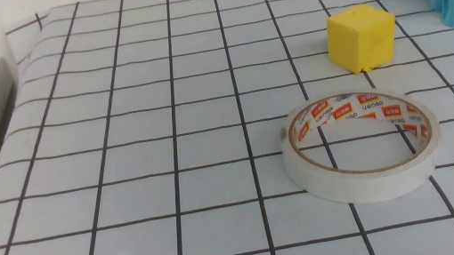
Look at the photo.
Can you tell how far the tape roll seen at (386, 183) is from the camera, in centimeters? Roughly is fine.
Maybe 31 centimeters.
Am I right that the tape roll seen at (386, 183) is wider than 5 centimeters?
Yes
